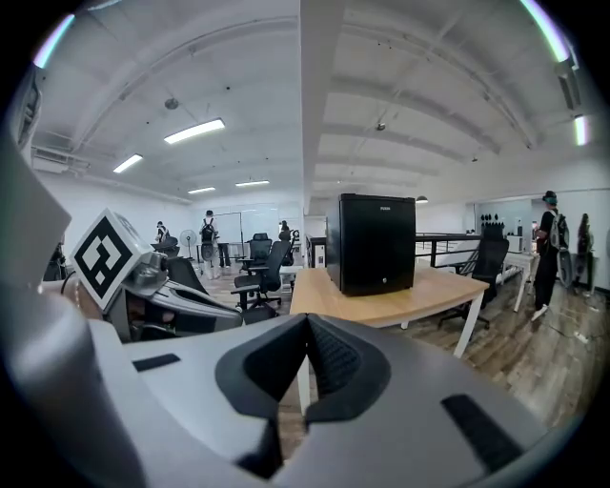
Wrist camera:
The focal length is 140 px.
Prompt: Camera-to-point (256, 173) range in meters? Just the number.
Response: 5.45

Prompt: Compared to point (313, 163), how much farther from the lens is point (190, 152) in meters? Just the number.
Response: 1.20

Prompt: Tell me how far into the scene point (192, 205) sits, measured from the camera. [meters] Just the number.
Response: 5.29

Prompt: distance camera point (228, 184)
[meters] Just the number.
Response: 5.41

